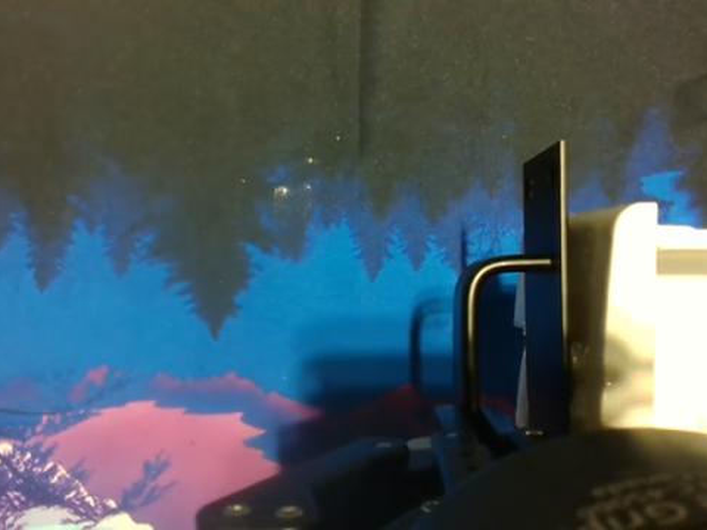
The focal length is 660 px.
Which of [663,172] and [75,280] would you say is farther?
[663,172]

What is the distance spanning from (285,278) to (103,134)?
0.390 feet

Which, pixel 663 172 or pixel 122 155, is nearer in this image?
pixel 122 155

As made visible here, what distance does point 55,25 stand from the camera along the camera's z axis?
342mm

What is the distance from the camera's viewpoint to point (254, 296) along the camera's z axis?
354 millimetres

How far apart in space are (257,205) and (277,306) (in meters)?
0.055

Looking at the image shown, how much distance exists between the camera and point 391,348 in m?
0.361

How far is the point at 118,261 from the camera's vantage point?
1.142 ft

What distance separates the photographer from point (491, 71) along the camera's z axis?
360 mm

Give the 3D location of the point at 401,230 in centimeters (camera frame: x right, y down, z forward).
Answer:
(2.6, -1.9, 35.9)

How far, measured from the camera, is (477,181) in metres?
0.362

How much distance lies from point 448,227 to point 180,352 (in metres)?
0.158

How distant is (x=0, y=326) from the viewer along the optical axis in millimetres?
344

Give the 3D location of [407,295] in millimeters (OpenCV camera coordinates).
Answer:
(29, 16, 361)

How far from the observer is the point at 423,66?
1.171 ft

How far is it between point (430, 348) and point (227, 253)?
0.121m

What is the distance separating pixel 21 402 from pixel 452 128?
0.267 metres

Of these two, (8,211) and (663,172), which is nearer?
(8,211)

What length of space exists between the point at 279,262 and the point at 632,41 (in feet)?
0.748

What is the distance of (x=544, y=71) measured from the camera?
0.363 m

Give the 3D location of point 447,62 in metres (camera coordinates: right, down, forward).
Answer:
(0.050, -0.109, 0.358)
